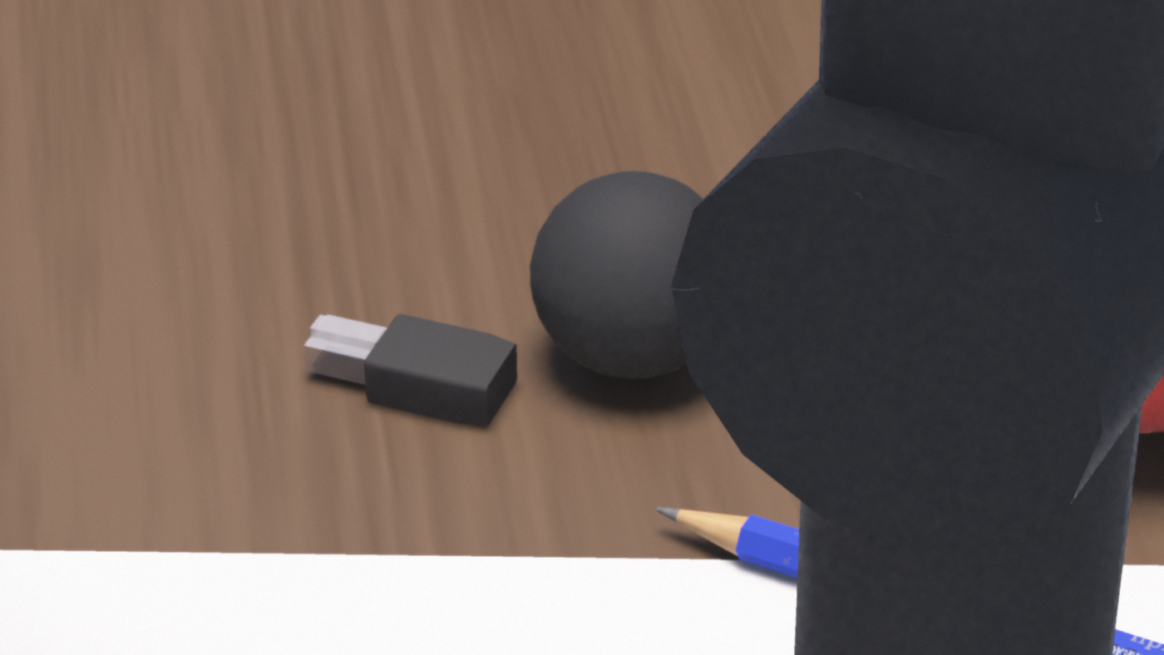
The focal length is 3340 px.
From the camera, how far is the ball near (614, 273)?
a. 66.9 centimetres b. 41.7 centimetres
a
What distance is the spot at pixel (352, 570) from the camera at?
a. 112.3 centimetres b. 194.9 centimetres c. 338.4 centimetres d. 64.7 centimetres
d
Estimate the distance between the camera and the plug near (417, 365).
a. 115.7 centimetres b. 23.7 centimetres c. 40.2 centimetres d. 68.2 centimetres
d
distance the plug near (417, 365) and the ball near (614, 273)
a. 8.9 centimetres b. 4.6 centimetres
b
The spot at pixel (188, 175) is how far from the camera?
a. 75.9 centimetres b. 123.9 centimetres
a
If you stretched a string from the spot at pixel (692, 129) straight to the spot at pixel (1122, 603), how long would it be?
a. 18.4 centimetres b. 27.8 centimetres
a
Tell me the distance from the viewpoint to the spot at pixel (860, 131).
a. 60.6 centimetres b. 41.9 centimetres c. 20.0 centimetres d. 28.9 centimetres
b
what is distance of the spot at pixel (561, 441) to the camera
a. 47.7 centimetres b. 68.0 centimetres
b
